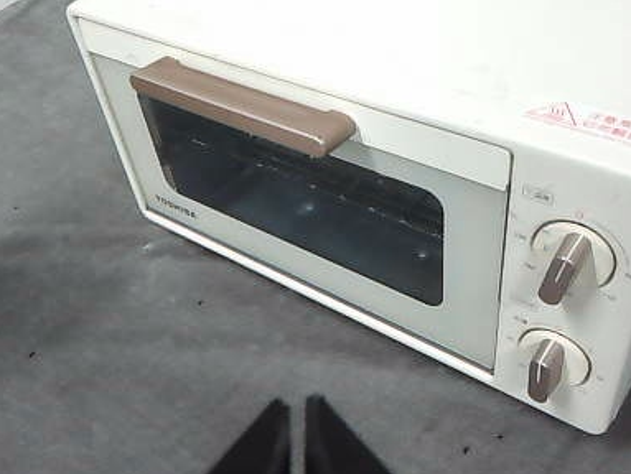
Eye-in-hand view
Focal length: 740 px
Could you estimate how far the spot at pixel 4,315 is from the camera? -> Somewhere near 0.551 m.
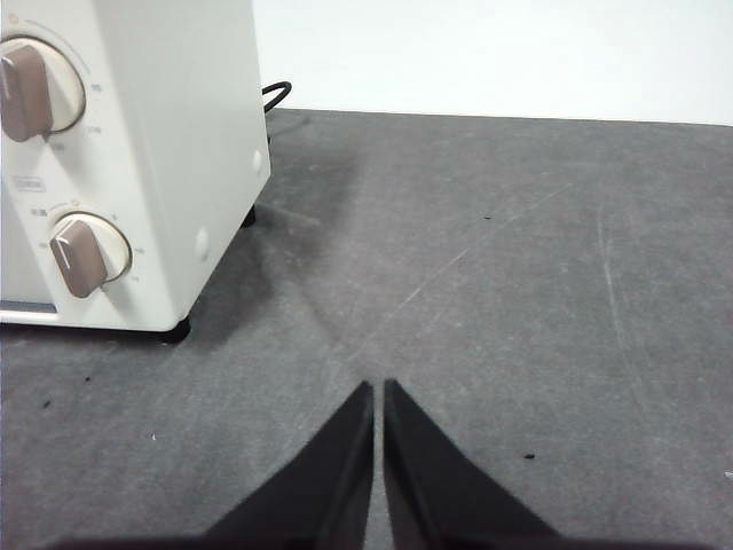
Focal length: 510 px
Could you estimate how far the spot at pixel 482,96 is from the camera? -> Somewhere near 0.656 m.
